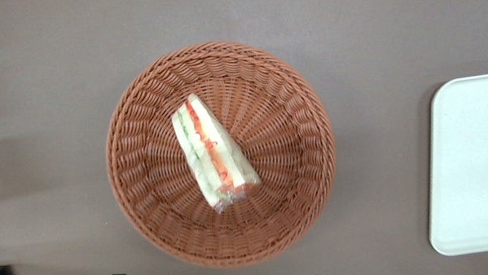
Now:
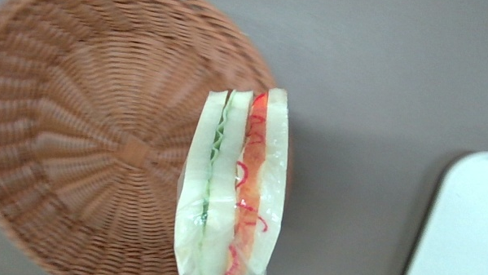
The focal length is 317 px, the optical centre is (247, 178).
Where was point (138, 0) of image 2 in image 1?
[206, 60]
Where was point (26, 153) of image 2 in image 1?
[146, 186]
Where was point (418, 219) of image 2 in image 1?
[425, 141]
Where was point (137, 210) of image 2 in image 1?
hidden
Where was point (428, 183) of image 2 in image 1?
[422, 113]
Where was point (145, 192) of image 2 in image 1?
hidden
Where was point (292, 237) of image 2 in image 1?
[343, 183]
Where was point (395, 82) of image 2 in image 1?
[377, 54]
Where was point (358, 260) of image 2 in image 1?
[394, 185]
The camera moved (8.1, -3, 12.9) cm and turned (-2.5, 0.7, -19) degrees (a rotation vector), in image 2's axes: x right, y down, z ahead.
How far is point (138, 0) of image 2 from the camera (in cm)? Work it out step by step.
In image 1: (206, 60)
Lens distortion: small
Corrected for the turn = (206, 60) rotated by (2.5, -0.7, 19) degrees = (245, 36)
Shift in x = 245 - 138 = 107 px
Pixels from centre = 245 - 247 = -2 px
Depth = (focal length * move right - pixels from centre * move ahead) / shift = (317 * 8.1 - (-2) * 12.9) / 107 = (2567.7 - (-25.8)) / 107 = 2593.5 / 107 = 24.2 cm
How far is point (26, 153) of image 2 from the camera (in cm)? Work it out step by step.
In image 1: (146, 186)
Lens distortion: small
Corrected for the turn = (146, 186) rotated by (2.5, -0.7, 19) degrees = (147, 138)
Shift in x = 147 - 26 = 121 px
Pixels from centre = 147 - 247 = -100 px
Depth = (focal length * move right - pixels from centre * move ahead) / shift = (317 * 8.1 - (-100) * 12.9) / 121 = (2567.7 - (-1290)) / 121 = 3857.7 / 121 = 31.9 cm
